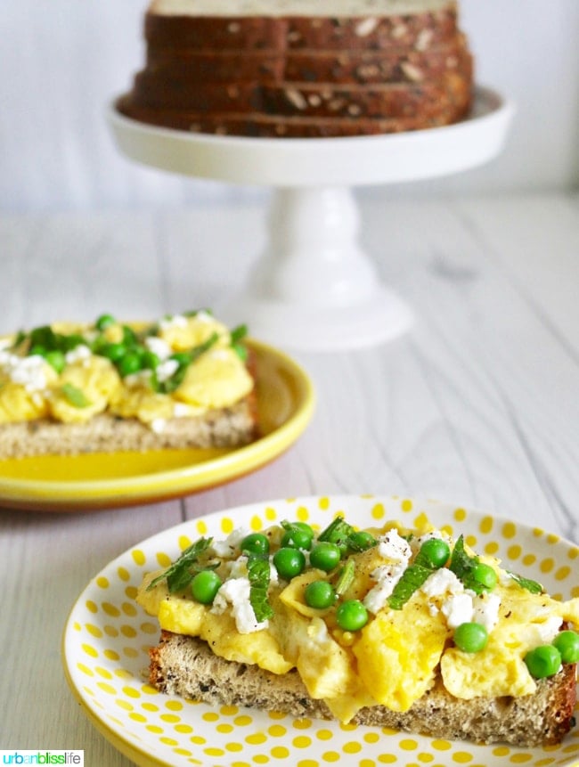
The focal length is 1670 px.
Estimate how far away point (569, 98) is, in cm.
116.0
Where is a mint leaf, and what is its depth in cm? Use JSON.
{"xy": [183, 567], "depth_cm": 50.3}
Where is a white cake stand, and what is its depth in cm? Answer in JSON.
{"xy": [318, 216], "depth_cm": 86.0}
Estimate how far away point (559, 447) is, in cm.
70.0
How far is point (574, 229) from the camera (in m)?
1.06
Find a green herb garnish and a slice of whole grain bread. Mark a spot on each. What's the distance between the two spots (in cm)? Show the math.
Green herb garnish: at (259, 587), depth ≈ 48.8 cm
Slice of whole grain bread: at (423, 716), depth ≈ 47.7 cm
Difference across the image ≈ 5.9 cm
Depth difference = 48.8 - 47.7 = 1.1 cm
Straight-line distance = sqrt(difference across the image^2 + depth difference^2) = sqrt(5.9^2 + 1.1^2) = 6.0 cm
